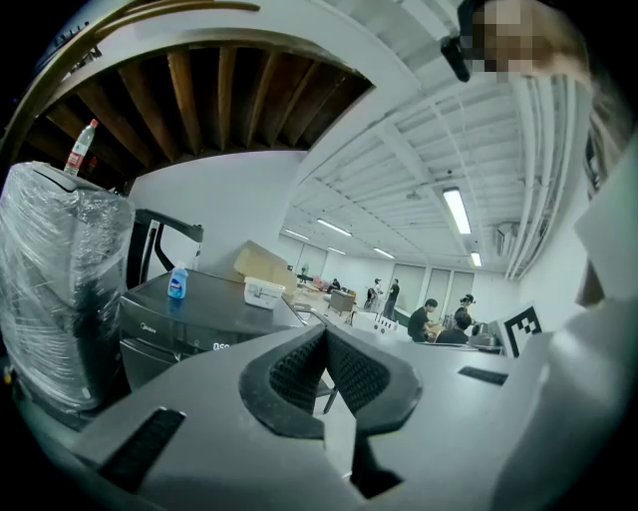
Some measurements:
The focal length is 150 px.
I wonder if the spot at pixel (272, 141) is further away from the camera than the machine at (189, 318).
Yep.
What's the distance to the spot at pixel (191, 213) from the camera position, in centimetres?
124.2 cm.
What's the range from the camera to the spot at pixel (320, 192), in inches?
107.4 in.
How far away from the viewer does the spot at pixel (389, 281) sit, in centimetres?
491.2 cm.
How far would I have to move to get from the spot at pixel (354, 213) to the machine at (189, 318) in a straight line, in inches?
136.7 in.
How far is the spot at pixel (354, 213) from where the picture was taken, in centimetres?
339.9 cm.
